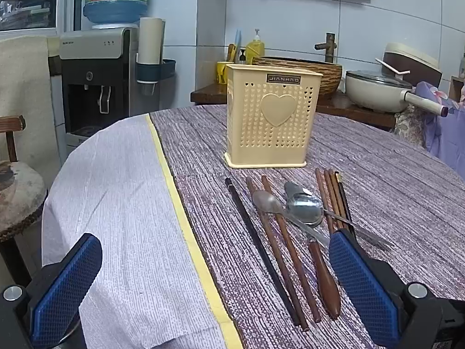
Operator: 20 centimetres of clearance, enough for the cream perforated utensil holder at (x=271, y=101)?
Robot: Yes.
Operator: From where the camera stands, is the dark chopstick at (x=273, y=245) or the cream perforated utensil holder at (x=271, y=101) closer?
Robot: The dark chopstick.
